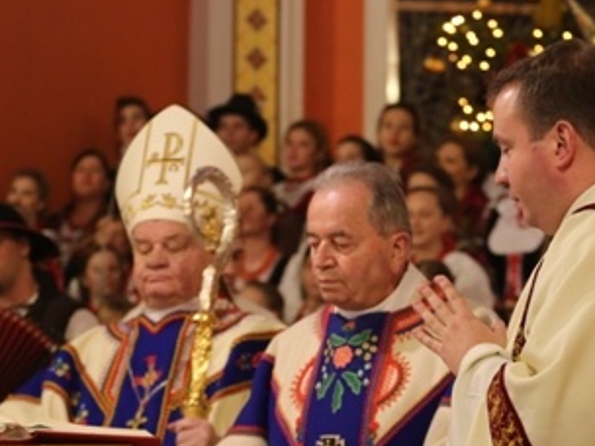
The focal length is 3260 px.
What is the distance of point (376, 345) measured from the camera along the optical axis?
7939mm

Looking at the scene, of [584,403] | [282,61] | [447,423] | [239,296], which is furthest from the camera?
[282,61]

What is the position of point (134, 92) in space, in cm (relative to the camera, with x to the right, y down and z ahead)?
(-101, -81, 2021)

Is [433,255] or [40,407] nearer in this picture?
[40,407]

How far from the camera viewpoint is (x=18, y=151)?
62.5 feet

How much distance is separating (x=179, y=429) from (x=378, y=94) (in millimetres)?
13930

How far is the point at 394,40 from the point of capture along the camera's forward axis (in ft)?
72.2

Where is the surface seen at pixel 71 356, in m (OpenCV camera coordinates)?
(-0.63, 0.38, 9.11)

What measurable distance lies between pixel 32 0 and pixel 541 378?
1405 centimetres

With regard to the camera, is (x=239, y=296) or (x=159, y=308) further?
(x=239, y=296)

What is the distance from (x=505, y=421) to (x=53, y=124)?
549 inches

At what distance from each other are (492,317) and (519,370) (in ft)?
4.53

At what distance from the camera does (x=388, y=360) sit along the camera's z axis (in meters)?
7.90

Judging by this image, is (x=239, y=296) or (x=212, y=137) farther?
(x=239, y=296)

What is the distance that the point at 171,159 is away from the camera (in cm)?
935

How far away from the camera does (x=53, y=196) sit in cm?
1924

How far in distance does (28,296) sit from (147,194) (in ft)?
11.2

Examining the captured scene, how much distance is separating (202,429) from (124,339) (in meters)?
1.33

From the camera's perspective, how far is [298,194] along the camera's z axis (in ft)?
54.9

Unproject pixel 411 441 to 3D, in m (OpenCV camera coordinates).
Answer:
(0.27, 0.52, 7.75)

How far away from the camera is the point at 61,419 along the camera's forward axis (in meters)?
8.93

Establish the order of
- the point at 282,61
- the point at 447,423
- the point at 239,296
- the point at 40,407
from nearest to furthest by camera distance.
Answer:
the point at 447,423
the point at 40,407
the point at 239,296
the point at 282,61

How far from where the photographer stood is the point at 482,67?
1994cm
